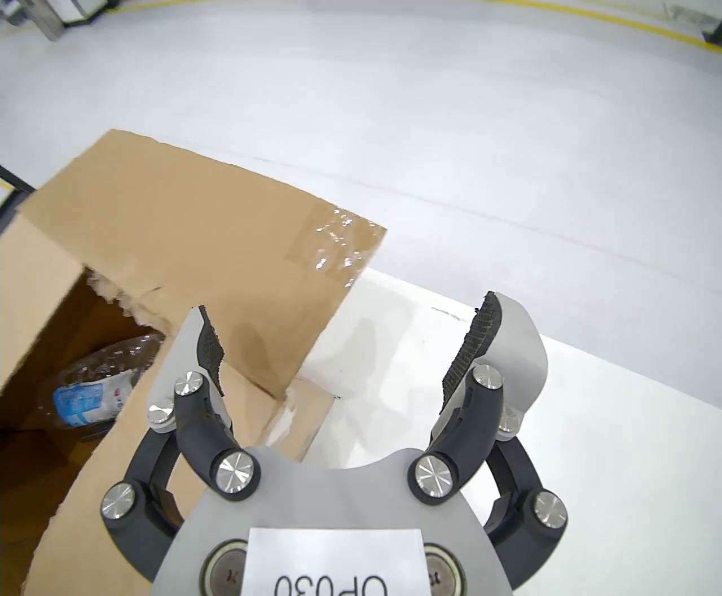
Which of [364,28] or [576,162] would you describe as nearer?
[576,162]

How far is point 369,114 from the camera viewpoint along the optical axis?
1312 millimetres

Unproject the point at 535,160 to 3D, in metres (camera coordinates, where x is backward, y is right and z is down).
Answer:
(-1.067, 0.820, -0.564)

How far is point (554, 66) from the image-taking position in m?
1.260

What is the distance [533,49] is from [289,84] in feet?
4.604

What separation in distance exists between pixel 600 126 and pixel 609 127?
43 millimetres

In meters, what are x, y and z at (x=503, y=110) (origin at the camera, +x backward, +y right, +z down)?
(-1.193, 0.774, -0.866)

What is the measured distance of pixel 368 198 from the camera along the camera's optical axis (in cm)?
111.4

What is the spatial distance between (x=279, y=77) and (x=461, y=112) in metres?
1.076

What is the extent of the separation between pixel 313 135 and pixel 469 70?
3.024ft

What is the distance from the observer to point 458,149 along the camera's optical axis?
1148mm

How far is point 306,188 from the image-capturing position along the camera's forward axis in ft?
3.937

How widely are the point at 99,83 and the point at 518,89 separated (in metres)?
2.922

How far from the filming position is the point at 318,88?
144.7cm

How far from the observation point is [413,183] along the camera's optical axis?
1113 millimetres

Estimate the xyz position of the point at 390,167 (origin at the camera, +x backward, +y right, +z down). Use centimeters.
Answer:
(-116.3, 21.1, -54.8)

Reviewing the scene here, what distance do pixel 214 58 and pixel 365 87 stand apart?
116.9 cm

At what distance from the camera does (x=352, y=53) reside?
1528 millimetres

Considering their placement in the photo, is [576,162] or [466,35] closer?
[576,162]

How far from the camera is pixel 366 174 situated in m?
1.169
